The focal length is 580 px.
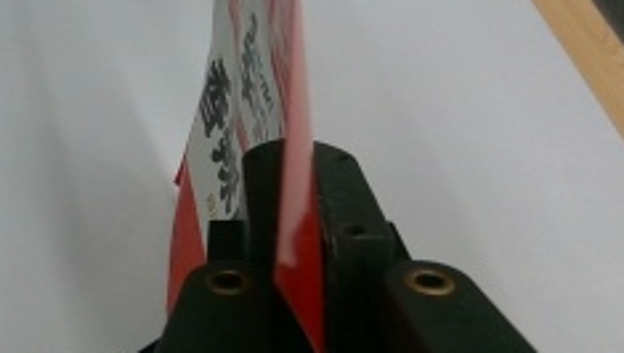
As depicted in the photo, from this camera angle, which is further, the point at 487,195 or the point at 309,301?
the point at 487,195

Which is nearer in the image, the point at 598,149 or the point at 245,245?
the point at 245,245

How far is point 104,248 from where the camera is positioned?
280 millimetres

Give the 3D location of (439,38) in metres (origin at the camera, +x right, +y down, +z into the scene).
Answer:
(0.088, -0.097, 0.414)

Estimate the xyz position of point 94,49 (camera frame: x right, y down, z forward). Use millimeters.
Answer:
(-129, -76, 327)

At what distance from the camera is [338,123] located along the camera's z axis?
0.36m

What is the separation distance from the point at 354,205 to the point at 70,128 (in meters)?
0.25

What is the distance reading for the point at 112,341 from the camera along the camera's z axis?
0.860 ft

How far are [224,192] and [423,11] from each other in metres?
0.30

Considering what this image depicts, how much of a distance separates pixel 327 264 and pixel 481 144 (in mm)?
321

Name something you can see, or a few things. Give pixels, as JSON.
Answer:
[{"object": "packet", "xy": [253, 33]}]

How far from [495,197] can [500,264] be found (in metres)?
0.04

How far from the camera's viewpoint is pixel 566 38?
0.48m

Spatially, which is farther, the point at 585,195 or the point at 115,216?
the point at 585,195

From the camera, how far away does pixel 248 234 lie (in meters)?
0.09

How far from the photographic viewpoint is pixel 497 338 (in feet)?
0.21

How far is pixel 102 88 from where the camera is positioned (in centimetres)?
31.7

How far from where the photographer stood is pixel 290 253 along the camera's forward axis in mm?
81
